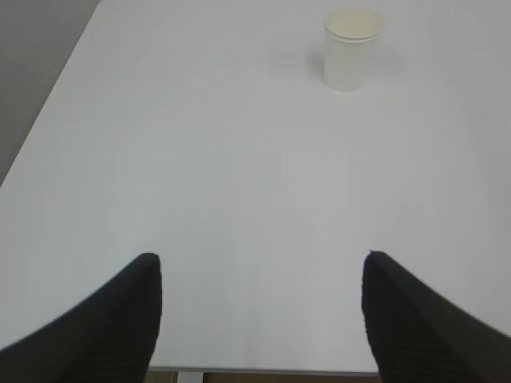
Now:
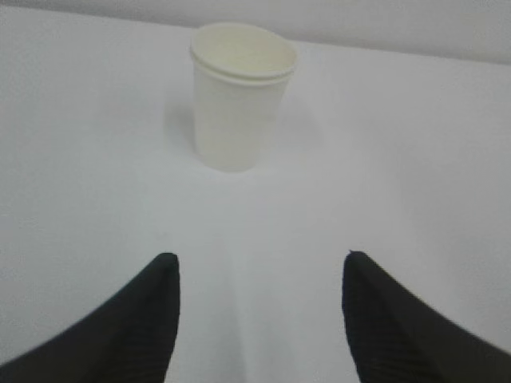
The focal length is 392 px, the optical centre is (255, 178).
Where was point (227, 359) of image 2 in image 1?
[339, 174]
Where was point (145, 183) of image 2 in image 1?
[297, 98]
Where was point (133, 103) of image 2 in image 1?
[287, 53]
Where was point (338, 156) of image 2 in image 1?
[416, 81]
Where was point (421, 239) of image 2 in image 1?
[459, 129]
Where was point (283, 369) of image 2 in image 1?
[365, 179]
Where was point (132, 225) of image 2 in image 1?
[293, 119]
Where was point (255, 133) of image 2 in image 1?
[359, 68]
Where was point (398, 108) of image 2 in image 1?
[473, 45]
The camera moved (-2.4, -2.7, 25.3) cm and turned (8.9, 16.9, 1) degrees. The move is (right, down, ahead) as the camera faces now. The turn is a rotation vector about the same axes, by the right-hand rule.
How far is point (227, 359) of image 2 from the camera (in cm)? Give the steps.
Same point in image 1: (339, 174)
Lens distortion: small
With the camera's turn undone = (339, 174) rotated by (-8.9, -16.9, -1) degrees = (223, 235)
Shift in y = 235 - 359 = -124 px
Pixels from centre = 235 - 178 = 57 px
Depth = (focal length × move down - pixels from centre × move ahead) / shift = (392 × (-2.7) - 57 × 25.3) / (-124) = (-1058.4 - 1442.1) / (-124) = -2500.5 / (-124) = 20.2 cm
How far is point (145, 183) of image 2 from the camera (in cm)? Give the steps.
Same point in image 1: (297, 98)
Lens distortion: small
With the camera's turn undone = (297, 98) rotated by (-8.9, -16.9, -1) degrees = (180, 160)
Shift in x = 180 - 145 = 35 px
Pixels from centre = 180 - 255 = -75 px
Depth = (focal length × move right - pixels from centre × move ahead) / shift = (392 × (-2.4) - (-75) × 25.3) / 35 = (-940.8 - (-1897.5)) / 35 = 956.7 / 35 = 27.3 cm
